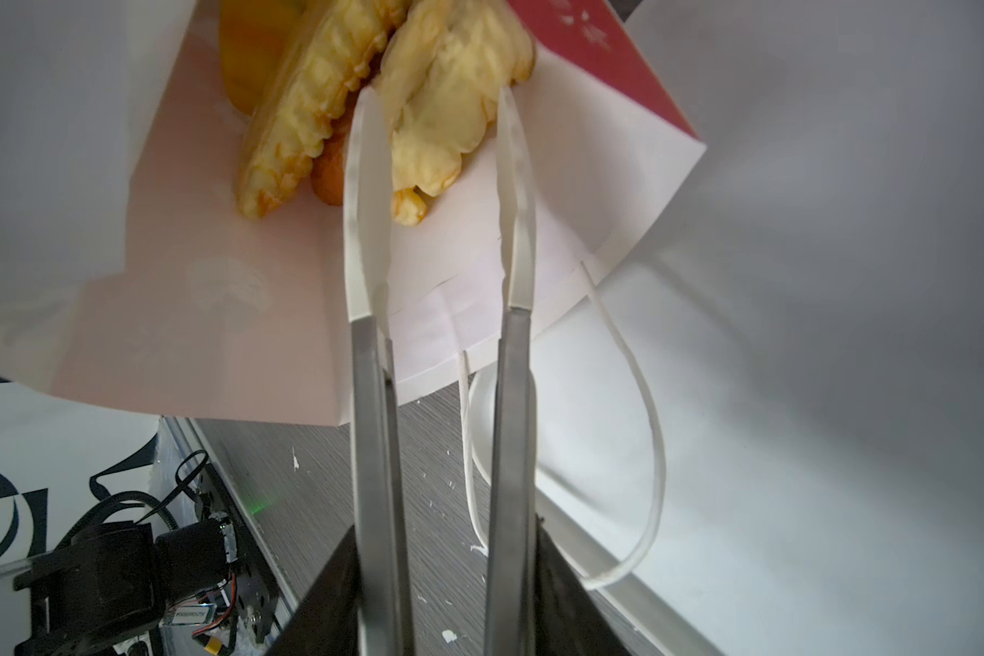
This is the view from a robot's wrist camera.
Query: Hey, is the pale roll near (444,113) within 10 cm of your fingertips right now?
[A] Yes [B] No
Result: [B] No
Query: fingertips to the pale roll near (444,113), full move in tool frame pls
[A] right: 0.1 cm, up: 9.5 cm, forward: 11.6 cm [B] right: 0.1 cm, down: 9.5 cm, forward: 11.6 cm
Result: [A] right: 0.1 cm, up: 9.5 cm, forward: 11.6 cm
